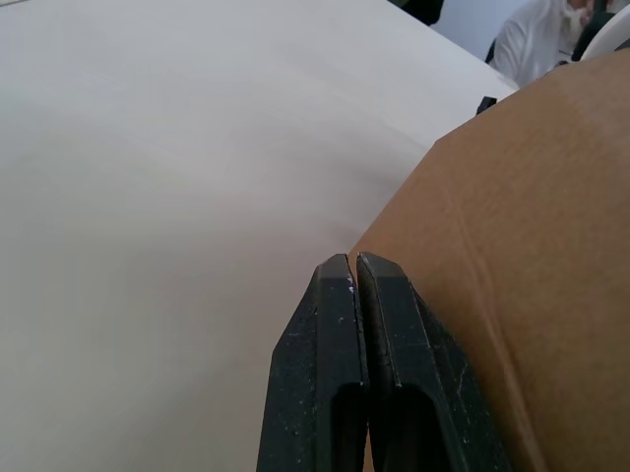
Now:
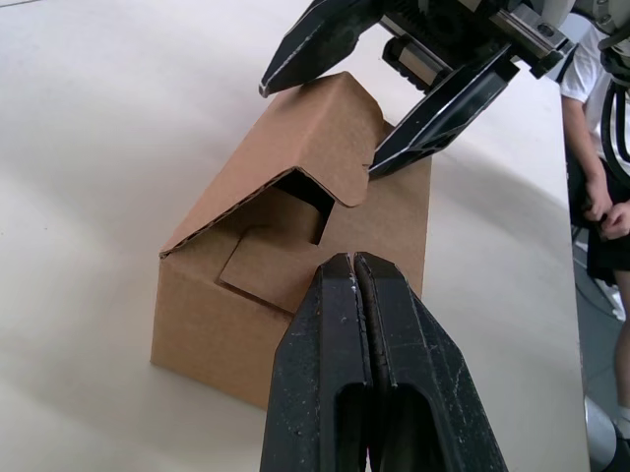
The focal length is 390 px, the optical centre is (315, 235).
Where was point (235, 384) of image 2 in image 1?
out of view
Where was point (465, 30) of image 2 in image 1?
out of view
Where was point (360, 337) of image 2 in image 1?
on the gripper
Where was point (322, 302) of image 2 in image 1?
on the gripper
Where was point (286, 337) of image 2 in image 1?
on the gripper
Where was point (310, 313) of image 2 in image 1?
on the gripper
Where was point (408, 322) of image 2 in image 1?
on the gripper
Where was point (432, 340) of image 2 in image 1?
on the gripper
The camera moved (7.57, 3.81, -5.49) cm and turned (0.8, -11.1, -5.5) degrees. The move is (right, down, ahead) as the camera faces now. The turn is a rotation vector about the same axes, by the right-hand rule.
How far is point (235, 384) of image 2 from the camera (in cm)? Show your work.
In image 1: out of view, so can't triangulate
Estimated depth ≈ 12.0 cm
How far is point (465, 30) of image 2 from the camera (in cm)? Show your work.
In image 1: out of view, so can't triangulate
Estimated depth ≈ 13.7 cm
